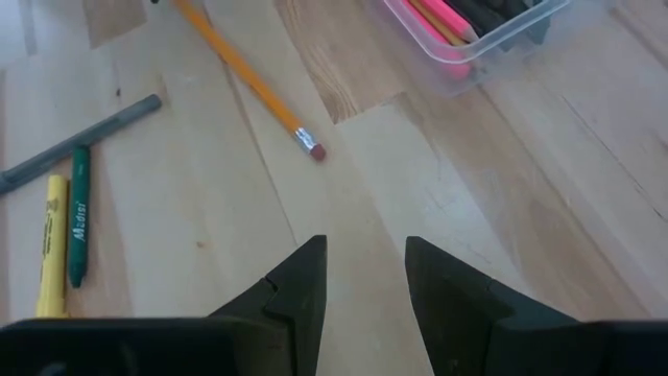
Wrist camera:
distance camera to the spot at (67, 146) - 22cm
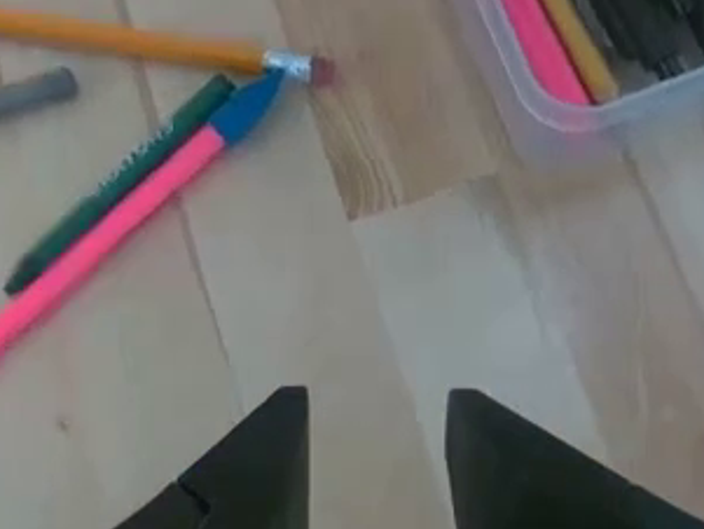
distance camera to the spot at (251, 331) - 21cm
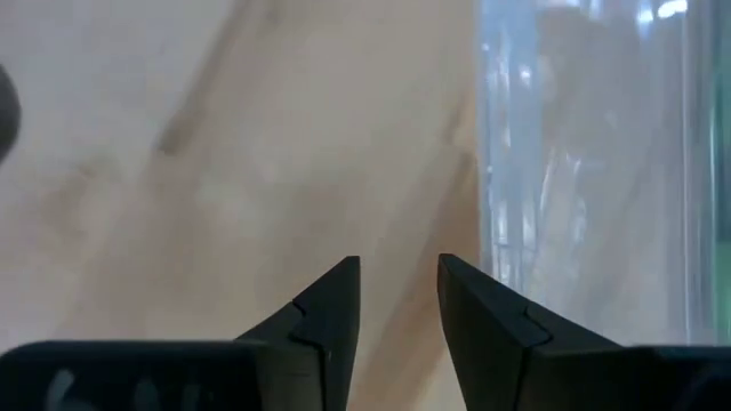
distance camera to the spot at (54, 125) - 12cm
